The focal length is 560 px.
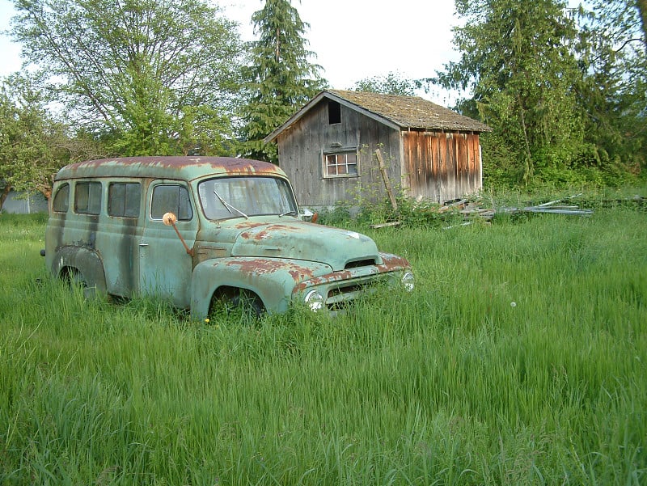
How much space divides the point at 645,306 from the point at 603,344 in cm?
183

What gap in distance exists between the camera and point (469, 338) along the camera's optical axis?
475cm

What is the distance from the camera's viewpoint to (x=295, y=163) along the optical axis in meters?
22.5

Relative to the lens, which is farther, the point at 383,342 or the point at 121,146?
the point at 121,146

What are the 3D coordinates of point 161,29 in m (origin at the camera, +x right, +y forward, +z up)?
(-10.32, 35.62, 13.59)

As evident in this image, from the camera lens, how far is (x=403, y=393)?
3740 millimetres

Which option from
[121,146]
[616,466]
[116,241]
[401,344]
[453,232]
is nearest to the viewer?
[616,466]

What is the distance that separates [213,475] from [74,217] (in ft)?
19.4

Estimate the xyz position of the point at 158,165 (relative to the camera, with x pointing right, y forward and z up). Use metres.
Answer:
(-1.99, 6.72, 0.93)

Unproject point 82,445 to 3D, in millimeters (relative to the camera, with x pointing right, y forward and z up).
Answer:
(-1292, 2996, -1086)

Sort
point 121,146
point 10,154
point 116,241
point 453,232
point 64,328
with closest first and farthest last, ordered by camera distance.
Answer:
point 64,328
point 116,241
point 453,232
point 121,146
point 10,154

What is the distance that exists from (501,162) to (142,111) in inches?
716

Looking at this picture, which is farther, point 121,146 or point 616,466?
point 121,146

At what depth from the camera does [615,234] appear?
9633mm

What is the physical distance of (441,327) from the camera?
5355 millimetres

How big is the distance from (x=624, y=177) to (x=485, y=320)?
28536mm

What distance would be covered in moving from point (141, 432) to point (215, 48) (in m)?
37.2

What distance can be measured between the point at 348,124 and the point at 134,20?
2175cm

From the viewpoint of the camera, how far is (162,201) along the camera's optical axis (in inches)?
260

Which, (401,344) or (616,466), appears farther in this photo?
(401,344)

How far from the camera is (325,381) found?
394 cm

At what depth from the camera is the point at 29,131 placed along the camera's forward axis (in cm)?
3136

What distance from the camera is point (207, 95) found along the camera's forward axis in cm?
3759
